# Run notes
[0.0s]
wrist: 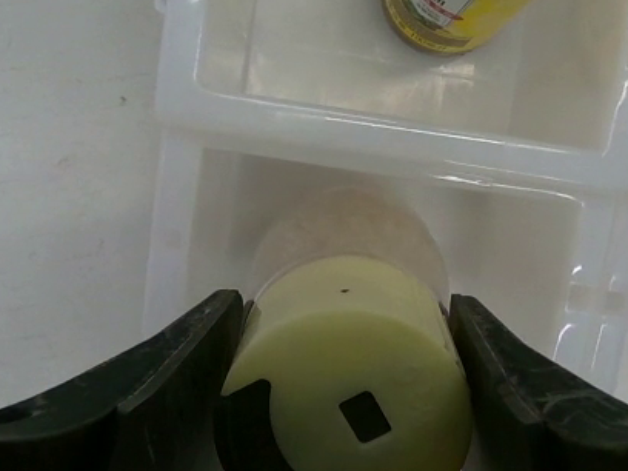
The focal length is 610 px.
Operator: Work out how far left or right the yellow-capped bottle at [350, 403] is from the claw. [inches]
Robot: 0.1 inches to the right
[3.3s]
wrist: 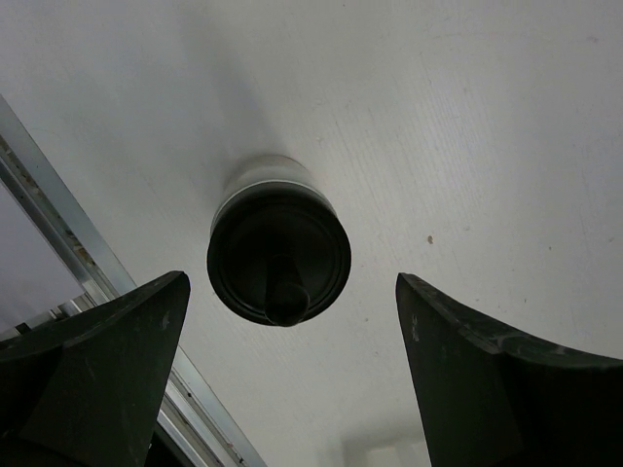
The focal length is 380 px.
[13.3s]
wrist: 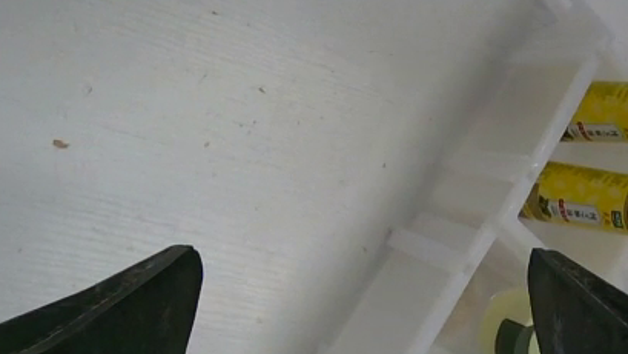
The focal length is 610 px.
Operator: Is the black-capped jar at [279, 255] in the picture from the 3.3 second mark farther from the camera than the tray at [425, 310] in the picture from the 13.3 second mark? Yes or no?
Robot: no
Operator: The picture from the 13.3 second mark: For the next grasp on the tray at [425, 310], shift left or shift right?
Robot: right
